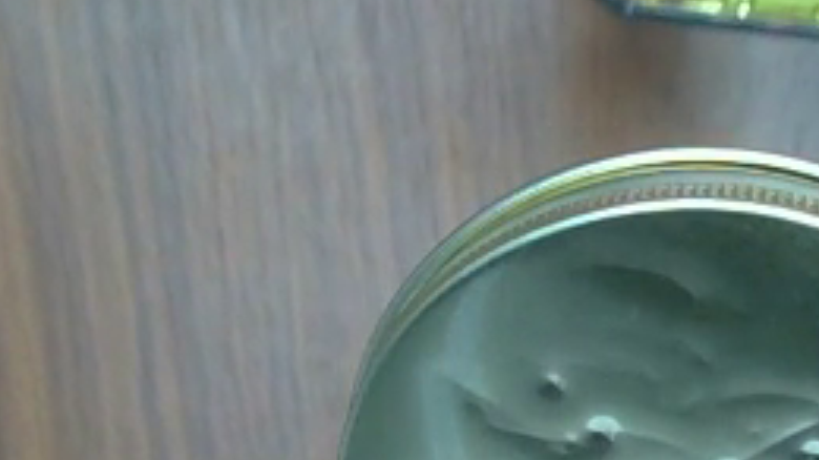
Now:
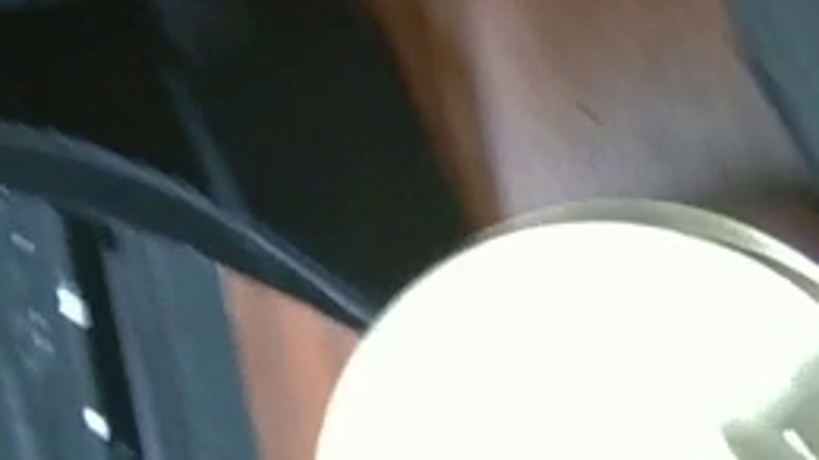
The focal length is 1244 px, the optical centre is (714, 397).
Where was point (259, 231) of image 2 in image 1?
out of view
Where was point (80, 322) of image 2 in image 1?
out of view
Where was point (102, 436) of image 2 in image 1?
out of view
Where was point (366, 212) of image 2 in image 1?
out of view
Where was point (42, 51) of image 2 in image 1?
out of view
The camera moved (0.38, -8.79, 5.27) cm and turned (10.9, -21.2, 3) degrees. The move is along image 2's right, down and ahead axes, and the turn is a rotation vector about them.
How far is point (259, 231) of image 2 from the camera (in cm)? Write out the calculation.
Same point in image 1: out of view, so can't triangulate
Depth by eye ≈ 17.1 cm
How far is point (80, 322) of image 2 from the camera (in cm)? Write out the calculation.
Same point in image 1: out of view, so can't triangulate
Depth by eye ≈ 24.4 cm
